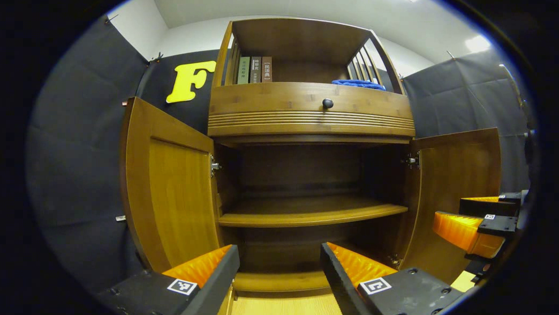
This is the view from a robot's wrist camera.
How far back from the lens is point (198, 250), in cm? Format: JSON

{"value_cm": 22.5}

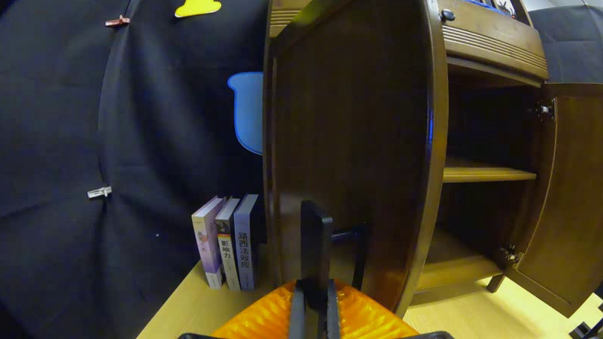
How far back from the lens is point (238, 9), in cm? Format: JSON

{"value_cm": 68.1}

